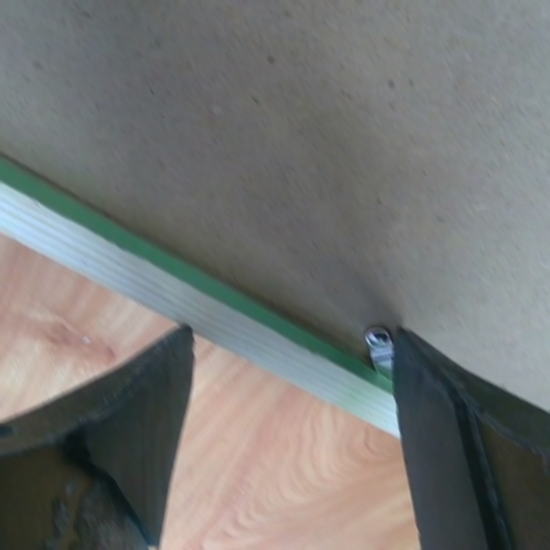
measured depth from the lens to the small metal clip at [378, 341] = 15.6 centimeters
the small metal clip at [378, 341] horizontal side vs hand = Right
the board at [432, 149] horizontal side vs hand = Right
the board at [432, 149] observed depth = 11.7 centimeters
